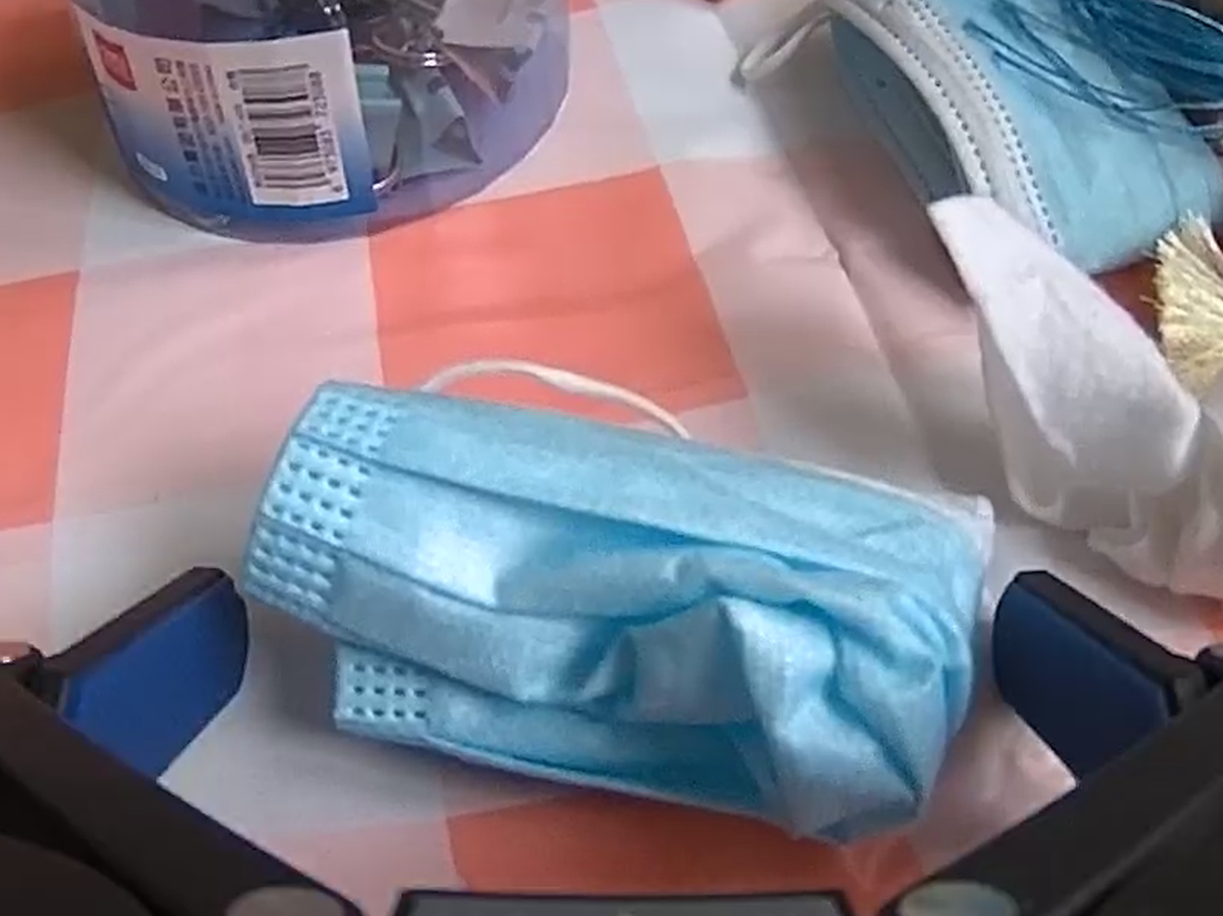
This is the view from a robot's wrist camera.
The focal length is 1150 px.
Query: If the twisted white tissue and the crumpled blue face mask swapped places, which one would move rightward in the picture, the twisted white tissue or the crumpled blue face mask?
Result: The crumpled blue face mask.
Query: In this photo, which way should my eyes move to go from the twisted white tissue to the crumpled blue face mask, left or right?
Result: Left.
